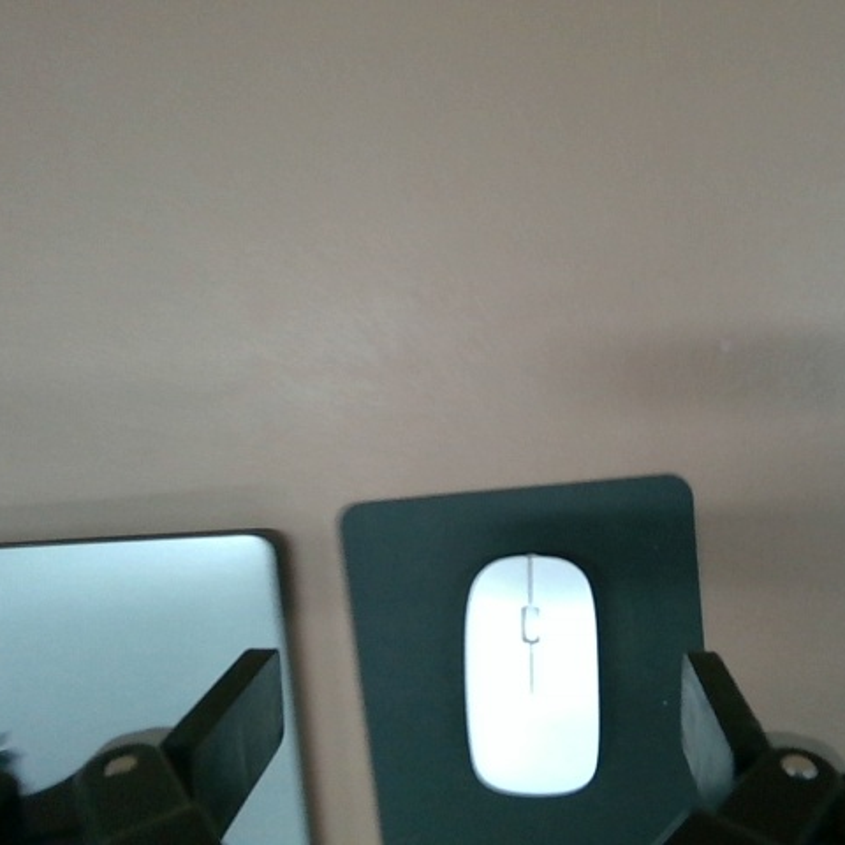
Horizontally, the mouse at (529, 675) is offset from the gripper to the right.
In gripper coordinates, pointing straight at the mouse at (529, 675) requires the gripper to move down.
